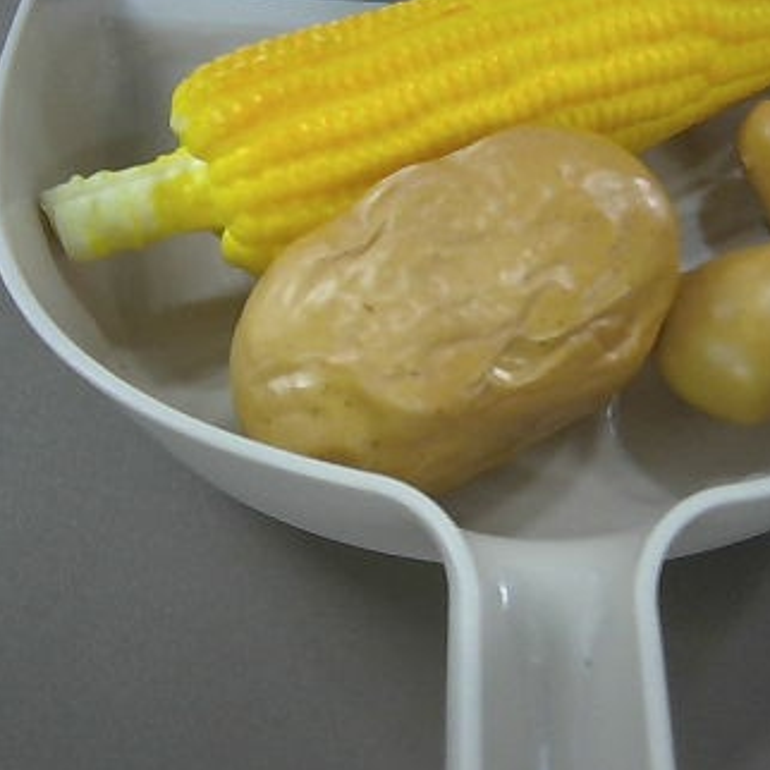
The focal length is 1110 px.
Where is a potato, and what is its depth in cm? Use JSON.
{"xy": [474, 307], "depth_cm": 20.4}
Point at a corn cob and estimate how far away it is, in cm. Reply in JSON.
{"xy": [630, 39], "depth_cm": 24.2}
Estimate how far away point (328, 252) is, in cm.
21.0
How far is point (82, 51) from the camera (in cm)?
26.4
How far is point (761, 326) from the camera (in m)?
0.225
